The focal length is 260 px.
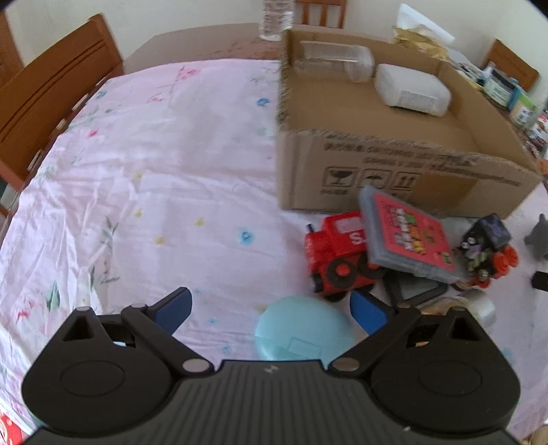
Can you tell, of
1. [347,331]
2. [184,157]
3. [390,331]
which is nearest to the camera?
[390,331]

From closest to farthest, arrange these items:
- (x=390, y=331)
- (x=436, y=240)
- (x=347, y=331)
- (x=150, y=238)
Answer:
(x=390, y=331), (x=347, y=331), (x=436, y=240), (x=150, y=238)

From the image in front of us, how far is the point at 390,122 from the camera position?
0.239m

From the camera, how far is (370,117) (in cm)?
24.1

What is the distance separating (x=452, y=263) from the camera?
15.3 cm

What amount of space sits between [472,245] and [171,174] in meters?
0.255

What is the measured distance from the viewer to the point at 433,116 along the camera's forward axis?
25.5 cm

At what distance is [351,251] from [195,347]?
4.52 inches

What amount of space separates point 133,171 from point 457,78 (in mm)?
425

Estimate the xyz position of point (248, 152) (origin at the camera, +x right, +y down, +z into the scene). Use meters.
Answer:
(-0.021, -0.071, 0.226)

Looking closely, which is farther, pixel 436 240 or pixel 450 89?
pixel 450 89

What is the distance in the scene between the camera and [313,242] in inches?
6.20

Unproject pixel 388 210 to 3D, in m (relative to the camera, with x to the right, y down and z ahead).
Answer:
(0.076, -0.013, 0.152)

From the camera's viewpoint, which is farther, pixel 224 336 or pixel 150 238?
pixel 150 238

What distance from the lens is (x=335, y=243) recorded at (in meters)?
0.152

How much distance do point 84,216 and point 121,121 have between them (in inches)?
5.63

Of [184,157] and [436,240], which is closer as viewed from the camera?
[436,240]

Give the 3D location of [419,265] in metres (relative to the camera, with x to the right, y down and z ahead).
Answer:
(0.093, 0.022, 0.139)

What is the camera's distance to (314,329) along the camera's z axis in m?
0.131

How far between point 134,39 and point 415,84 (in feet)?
4.740

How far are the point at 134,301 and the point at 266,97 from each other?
0.850 ft

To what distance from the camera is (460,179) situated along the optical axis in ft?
0.482

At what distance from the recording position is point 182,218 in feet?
0.623
